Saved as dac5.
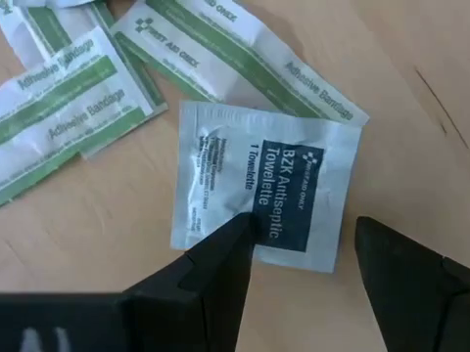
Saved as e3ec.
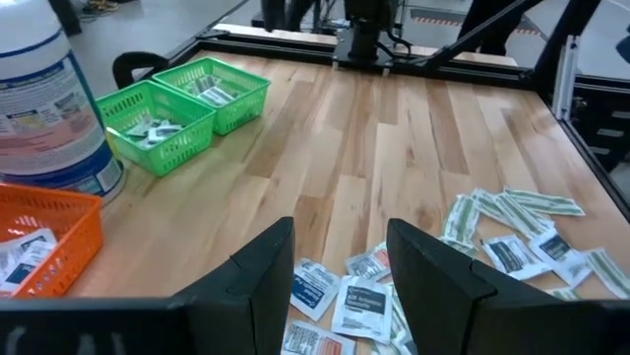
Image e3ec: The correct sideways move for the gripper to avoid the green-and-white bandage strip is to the left.
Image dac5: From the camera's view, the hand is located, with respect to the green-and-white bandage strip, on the right.
